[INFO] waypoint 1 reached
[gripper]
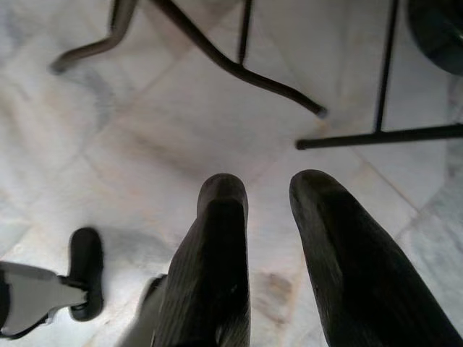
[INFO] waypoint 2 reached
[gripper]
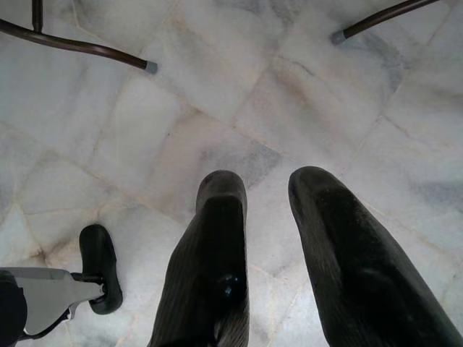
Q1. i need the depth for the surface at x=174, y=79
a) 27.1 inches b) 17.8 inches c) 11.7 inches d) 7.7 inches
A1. a) 27.1 inches

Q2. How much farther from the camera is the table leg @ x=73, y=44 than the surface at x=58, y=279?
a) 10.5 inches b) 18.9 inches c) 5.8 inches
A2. c) 5.8 inches

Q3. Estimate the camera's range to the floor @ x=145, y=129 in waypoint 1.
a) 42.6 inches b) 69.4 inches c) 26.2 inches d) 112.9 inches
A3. c) 26.2 inches

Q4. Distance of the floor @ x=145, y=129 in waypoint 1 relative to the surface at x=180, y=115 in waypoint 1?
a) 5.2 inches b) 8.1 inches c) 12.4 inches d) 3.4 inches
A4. d) 3.4 inches

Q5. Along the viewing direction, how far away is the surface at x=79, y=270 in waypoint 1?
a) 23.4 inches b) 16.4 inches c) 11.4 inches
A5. a) 23.4 inches

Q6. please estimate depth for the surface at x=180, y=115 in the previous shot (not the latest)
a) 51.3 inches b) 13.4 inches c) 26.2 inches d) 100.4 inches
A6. c) 26.2 inches

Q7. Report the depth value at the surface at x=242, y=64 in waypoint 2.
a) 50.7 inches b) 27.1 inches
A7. b) 27.1 inches

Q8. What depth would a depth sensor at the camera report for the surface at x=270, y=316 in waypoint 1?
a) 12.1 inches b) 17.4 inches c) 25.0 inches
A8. c) 25.0 inches

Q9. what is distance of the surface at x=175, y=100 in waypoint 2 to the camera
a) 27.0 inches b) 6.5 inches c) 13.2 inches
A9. a) 27.0 inches

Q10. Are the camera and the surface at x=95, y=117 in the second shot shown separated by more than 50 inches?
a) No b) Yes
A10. a) No

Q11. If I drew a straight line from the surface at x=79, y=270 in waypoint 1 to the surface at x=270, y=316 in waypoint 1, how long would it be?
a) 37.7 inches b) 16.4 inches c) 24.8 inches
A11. b) 16.4 inches

